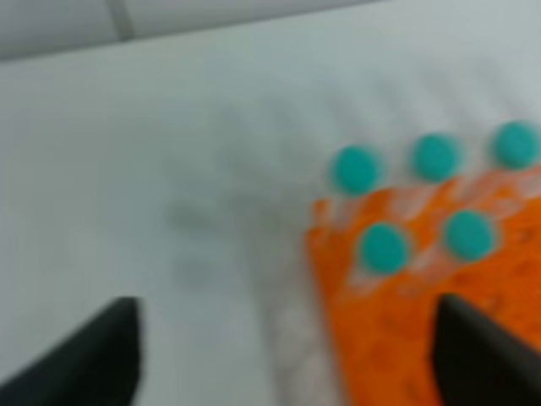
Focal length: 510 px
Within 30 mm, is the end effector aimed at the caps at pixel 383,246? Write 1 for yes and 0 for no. 0
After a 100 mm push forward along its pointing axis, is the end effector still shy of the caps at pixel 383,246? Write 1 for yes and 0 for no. 0
